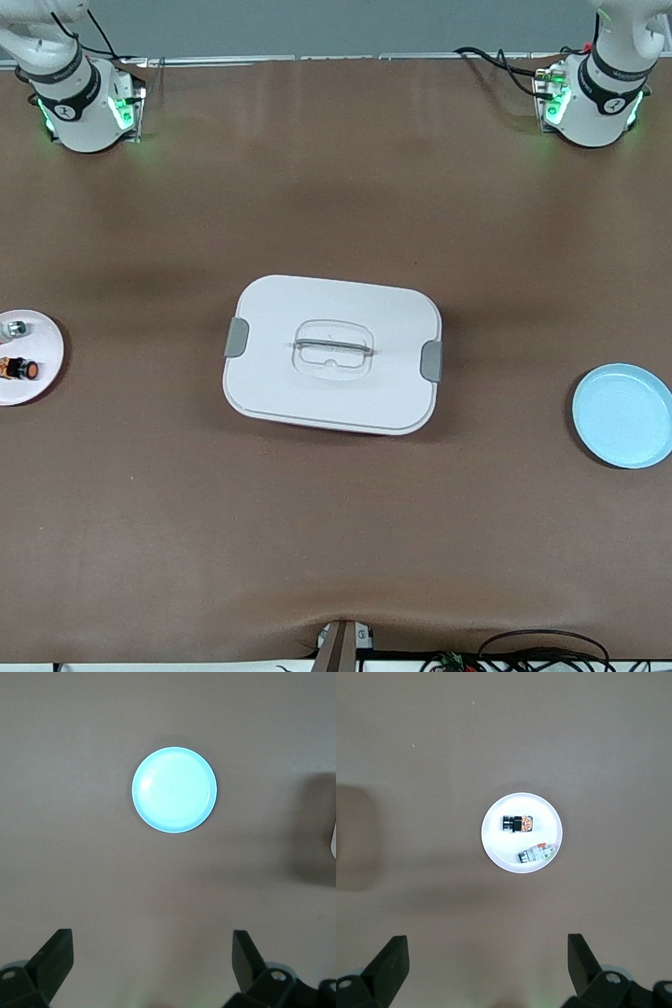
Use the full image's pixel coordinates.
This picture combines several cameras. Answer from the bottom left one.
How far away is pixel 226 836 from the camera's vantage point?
0.62 meters

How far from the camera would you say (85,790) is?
0.61 m

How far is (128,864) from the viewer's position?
636 mm

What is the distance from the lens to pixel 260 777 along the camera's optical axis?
23.67 inches

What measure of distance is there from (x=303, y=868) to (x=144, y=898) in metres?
0.38

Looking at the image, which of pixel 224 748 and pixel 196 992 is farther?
pixel 196 992

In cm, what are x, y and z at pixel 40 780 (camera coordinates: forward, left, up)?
(61.4, 28.9, 13.6)

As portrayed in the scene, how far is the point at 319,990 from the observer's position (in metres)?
0.10

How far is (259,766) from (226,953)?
45.0 centimetres

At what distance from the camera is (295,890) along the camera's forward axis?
0.64 m

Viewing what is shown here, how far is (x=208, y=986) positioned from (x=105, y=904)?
1.087 feet

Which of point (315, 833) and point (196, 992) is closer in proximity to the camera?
point (315, 833)

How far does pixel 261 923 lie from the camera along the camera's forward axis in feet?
2.13

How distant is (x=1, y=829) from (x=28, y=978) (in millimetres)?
629

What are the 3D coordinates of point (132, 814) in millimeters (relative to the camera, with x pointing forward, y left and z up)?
(620, 80, 58)

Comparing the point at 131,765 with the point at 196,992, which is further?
the point at 196,992

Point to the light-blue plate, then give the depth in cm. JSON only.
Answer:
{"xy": [174, 790], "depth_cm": 60.2}

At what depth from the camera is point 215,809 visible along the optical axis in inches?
24.17
